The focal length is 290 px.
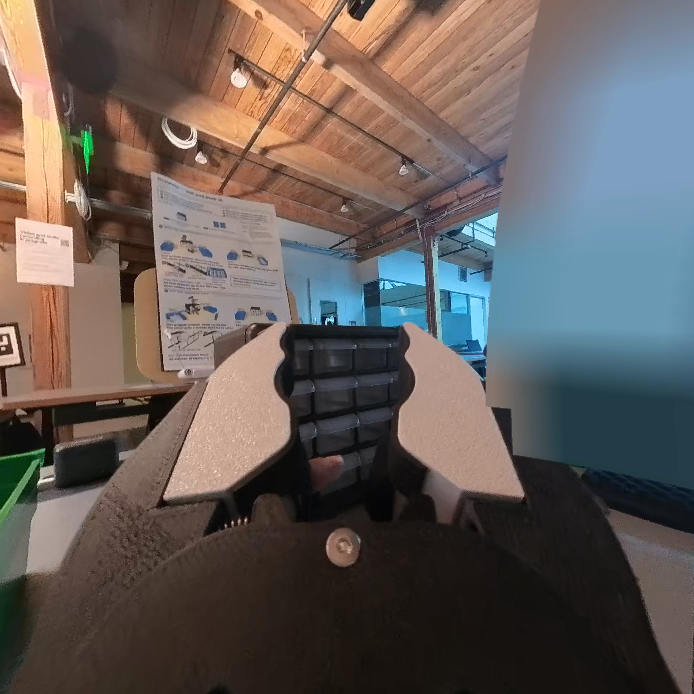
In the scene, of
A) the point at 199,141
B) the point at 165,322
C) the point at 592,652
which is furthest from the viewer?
the point at 199,141

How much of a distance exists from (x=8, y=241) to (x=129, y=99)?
13.647 ft

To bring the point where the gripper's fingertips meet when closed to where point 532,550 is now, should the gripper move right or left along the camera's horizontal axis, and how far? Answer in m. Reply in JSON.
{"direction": "right", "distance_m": 0.034}

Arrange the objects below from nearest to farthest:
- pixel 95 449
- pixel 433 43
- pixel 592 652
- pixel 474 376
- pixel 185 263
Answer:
pixel 592 652, pixel 474 376, pixel 95 449, pixel 185 263, pixel 433 43

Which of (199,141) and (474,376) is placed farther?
(199,141)

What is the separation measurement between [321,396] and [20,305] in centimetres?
696.8

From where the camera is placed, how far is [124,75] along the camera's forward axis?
7.978ft

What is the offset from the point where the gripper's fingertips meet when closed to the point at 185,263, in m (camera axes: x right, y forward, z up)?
(-0.343, 0.478, 0.168)

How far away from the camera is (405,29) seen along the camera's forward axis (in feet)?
7.696

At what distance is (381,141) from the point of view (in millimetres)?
3588

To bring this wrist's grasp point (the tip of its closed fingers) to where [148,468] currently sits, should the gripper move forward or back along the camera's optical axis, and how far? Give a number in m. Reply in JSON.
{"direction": "back", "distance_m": 0.077}

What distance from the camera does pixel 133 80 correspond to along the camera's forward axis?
247.0cm

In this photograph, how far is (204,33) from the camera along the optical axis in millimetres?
2303

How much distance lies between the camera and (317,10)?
219.5 cm

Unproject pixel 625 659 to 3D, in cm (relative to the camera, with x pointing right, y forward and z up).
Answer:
(3.9, 4.1, -4.4)

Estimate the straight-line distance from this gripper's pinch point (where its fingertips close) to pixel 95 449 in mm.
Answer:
537

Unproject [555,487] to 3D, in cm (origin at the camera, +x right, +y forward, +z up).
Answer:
(4.5, 6.2, -3.0)

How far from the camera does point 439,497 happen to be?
0.065 meters

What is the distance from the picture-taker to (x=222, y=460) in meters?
0.068

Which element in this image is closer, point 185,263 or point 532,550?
point 532,550

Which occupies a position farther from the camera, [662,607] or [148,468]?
[662,607]

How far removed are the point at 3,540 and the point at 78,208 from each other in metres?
4.450

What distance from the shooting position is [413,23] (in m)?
2.312

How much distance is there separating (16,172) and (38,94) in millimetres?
2012

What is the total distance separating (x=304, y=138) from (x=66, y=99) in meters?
2.141

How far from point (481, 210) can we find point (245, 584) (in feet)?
17.325

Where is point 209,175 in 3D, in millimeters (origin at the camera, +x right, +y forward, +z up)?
(-1900, 4033, 2370)
